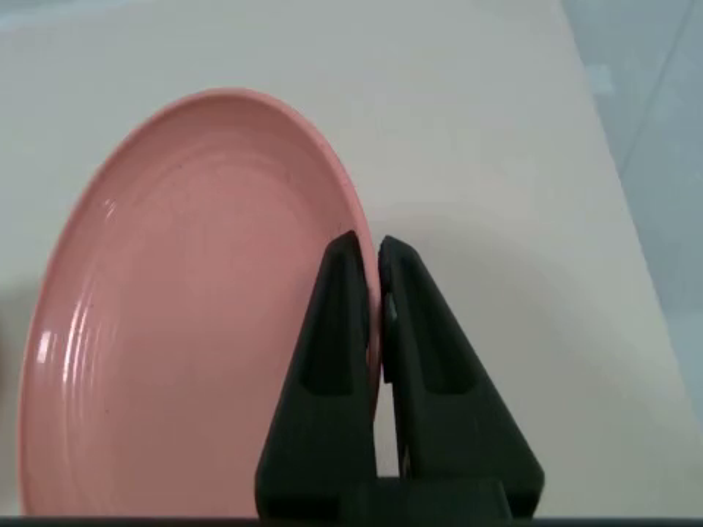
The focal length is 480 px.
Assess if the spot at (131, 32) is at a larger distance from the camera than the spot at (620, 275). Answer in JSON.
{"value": true}
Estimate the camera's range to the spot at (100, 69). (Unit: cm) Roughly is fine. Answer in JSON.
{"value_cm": 47}
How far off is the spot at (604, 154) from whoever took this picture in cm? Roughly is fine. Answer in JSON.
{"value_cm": 29}
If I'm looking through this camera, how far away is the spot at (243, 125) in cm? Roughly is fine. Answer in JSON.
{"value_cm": 16}
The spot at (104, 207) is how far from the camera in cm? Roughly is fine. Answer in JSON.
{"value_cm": 18}
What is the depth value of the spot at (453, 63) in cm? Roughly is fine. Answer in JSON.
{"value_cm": 37}
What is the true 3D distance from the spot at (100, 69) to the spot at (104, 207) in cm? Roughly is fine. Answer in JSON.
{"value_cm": 37}
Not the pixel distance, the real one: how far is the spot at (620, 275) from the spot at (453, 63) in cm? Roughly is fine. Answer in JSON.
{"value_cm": 21}
